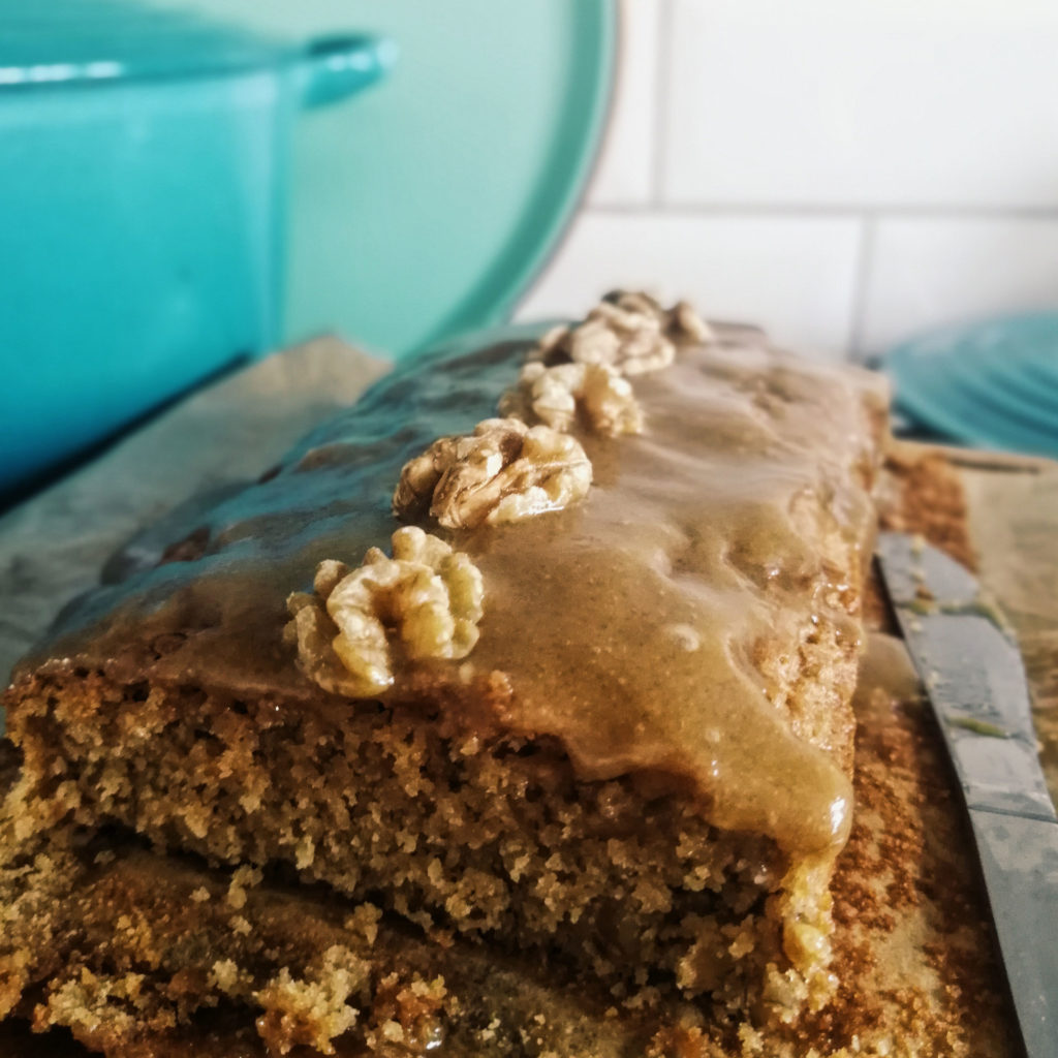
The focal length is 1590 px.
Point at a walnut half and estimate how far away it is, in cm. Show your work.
Location: (494, 475)
Edge pixels: (395, 492), (589, 463)
Apparent span = √((589 - 395)² + (492 - 463)²) = 196 px
Physical span ≈ 2.9 cm
Distance from the camera = focal length · physical span / apparent span = 1590 · 2.9 / 196 = 23.5 cm
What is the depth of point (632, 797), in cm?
21.6
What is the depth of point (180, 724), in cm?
22.8
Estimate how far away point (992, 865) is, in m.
0.224
